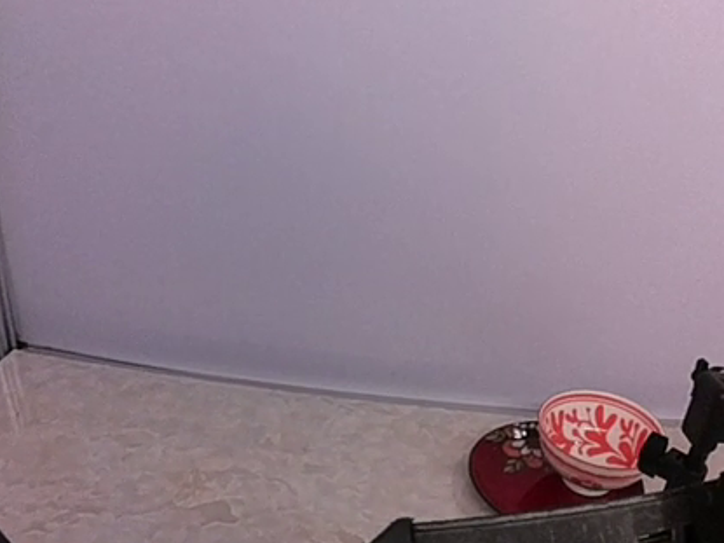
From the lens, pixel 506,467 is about 52 cm away.
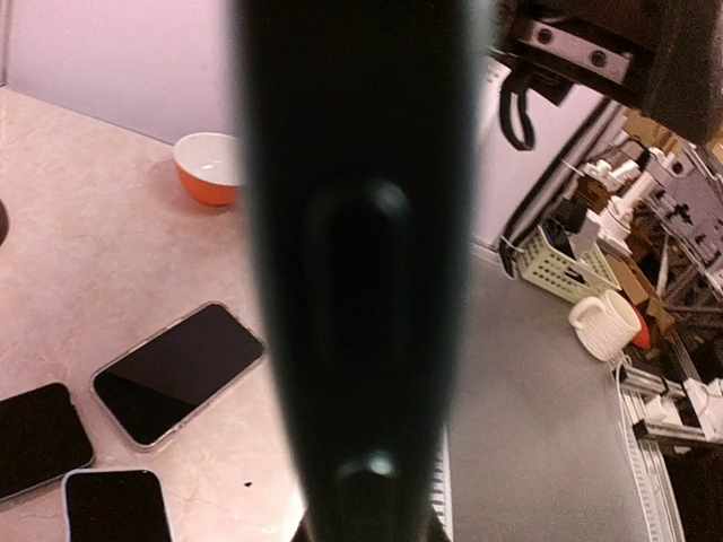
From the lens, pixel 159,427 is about 25 cm away.
